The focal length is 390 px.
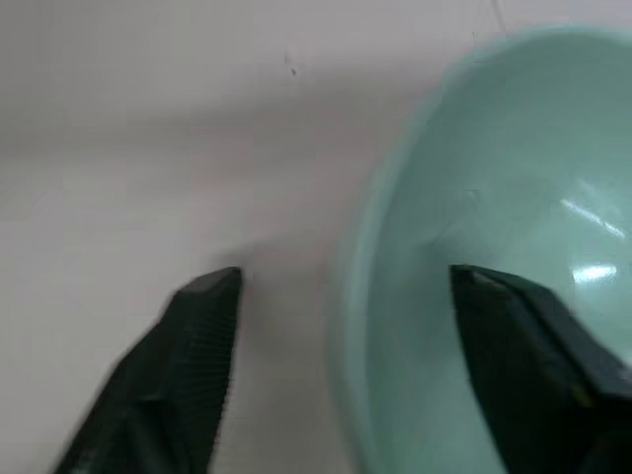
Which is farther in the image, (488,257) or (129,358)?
(488,257)

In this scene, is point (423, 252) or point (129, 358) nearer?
point (129, 358)

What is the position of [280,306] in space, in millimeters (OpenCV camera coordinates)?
(-8, 19, 105)

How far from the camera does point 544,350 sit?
0.210ft

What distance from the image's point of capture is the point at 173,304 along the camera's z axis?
0.076m

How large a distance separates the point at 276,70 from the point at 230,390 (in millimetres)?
98

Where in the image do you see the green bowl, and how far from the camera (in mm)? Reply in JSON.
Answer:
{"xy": [494, 247], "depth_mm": 118}

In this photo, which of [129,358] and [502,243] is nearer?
[129,358]

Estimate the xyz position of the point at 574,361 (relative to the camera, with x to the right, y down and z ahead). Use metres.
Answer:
(0.041, 0.020, 0.060)

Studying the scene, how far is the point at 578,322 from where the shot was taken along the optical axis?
0.067 m

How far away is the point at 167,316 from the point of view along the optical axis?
7.2 centimetres

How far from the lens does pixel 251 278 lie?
0.108 m

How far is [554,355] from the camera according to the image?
63 mm

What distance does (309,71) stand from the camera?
130 millimetres

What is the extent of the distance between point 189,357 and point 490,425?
60mm

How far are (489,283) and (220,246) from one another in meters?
0.069

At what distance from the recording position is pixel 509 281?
0.259 feet
